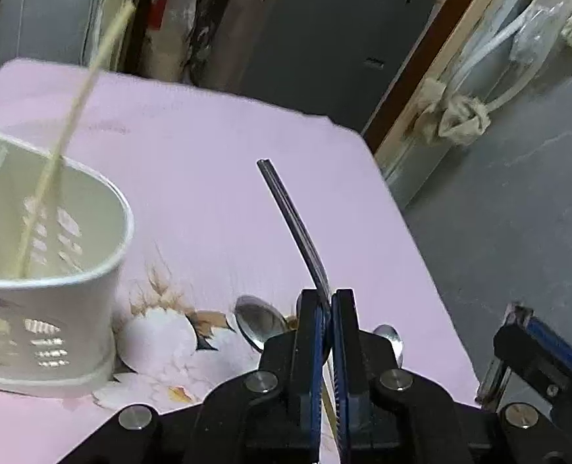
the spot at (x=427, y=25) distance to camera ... 1106 millimeters
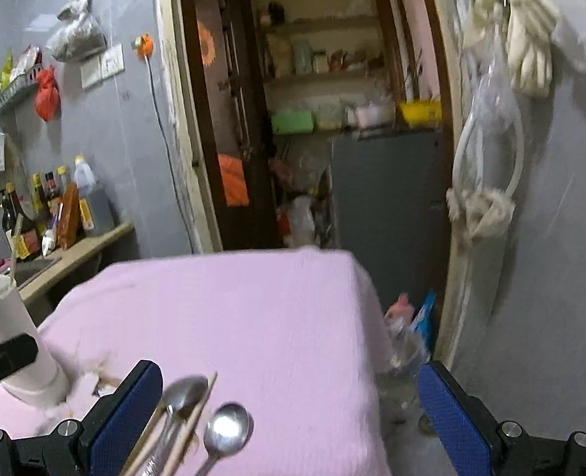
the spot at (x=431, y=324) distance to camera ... 991 millimeters
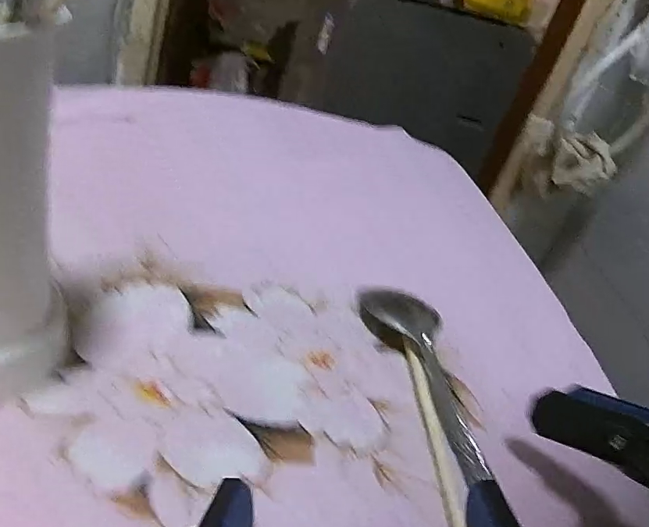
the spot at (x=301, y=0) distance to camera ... 1715 millimeters
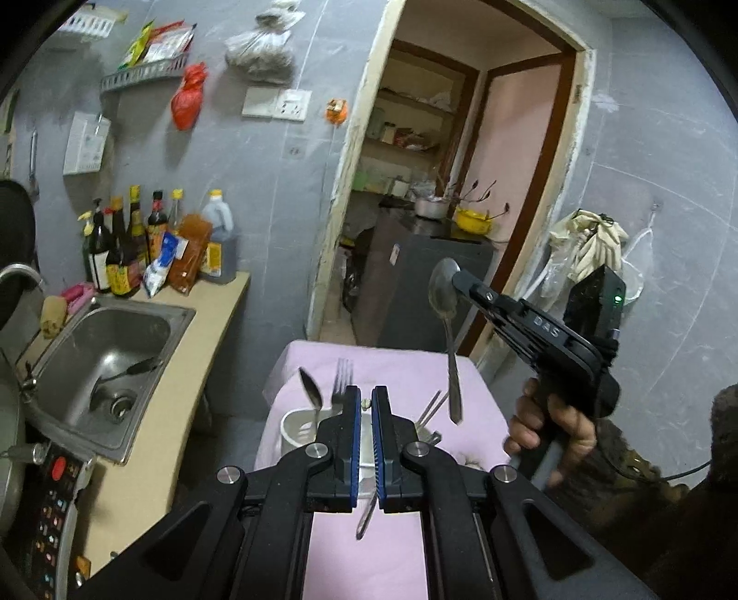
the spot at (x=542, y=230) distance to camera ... 844 millimeters
